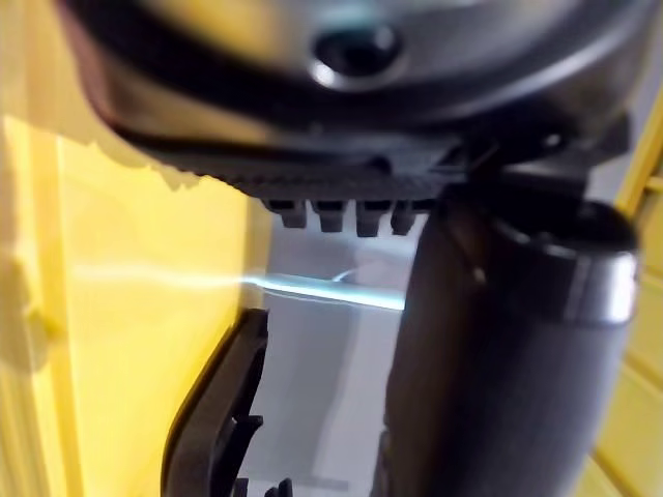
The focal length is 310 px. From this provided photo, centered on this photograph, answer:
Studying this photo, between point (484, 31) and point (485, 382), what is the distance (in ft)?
0.156

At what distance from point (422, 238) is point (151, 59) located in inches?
2.04

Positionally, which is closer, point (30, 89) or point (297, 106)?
point (297, 106)

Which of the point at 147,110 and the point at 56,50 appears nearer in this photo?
the point at 147,110

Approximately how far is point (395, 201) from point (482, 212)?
5.4 centimetres

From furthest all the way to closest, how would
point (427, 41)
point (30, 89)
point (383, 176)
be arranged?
point (30, 89) → point (383, 176) → point (427, 41)

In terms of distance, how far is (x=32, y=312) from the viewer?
0.383 ft

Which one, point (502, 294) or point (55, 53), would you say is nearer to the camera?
point (502, 294)

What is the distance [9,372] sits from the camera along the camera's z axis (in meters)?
0.122

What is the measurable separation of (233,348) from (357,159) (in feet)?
1.202

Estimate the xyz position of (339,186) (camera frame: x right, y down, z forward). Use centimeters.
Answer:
(-0.1, -1.8, 7.0)

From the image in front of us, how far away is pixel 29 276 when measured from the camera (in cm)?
11.2

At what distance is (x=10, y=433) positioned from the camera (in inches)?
5.37

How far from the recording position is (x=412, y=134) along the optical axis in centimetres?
4.7

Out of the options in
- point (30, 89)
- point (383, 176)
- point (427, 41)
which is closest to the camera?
point (427, 41)

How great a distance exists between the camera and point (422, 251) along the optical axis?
6.1cm

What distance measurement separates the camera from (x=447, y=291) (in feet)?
0.169

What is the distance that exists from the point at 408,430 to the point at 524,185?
5.2 cm

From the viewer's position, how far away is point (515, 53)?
39 mm

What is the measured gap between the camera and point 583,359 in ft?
0.135

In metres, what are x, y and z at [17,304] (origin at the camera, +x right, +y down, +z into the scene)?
(-0.120, 0.015, 0.111)

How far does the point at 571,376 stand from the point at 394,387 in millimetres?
38

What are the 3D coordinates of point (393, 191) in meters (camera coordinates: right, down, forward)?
(0.011, -0.017, 0.072)
